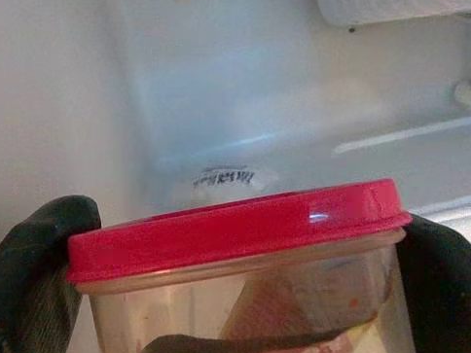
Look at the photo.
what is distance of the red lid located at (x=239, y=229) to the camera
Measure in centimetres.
6.2
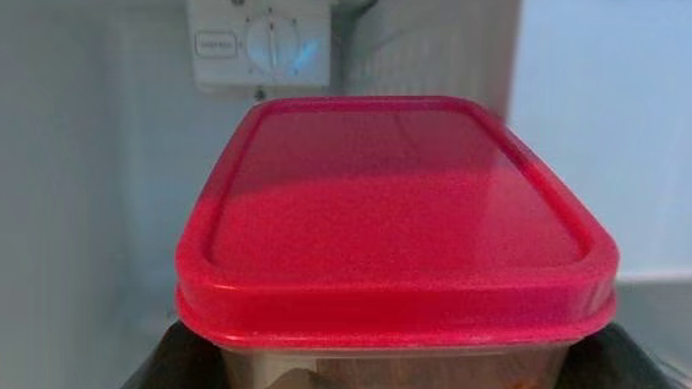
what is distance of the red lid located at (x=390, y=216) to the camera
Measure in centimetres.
7.3
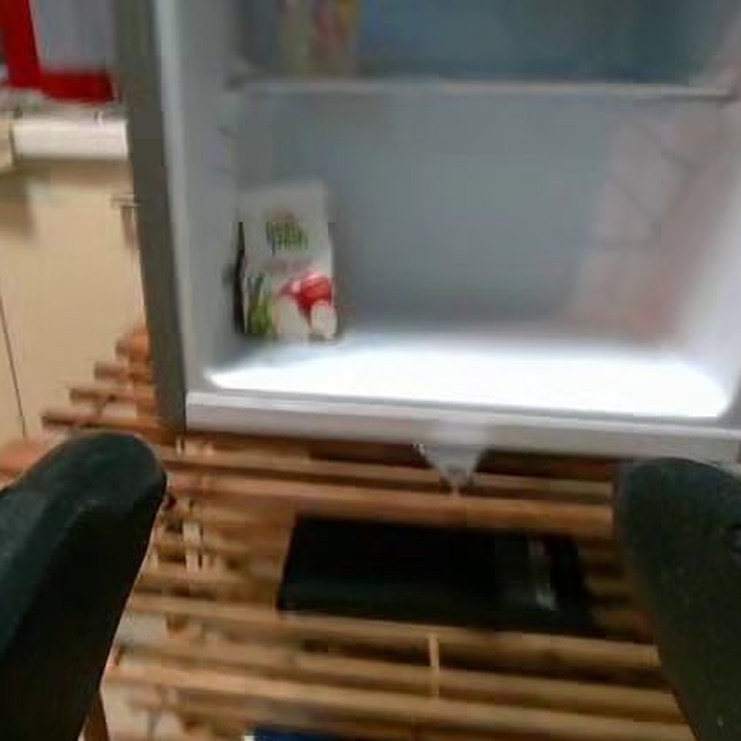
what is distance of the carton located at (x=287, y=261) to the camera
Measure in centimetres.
52.7
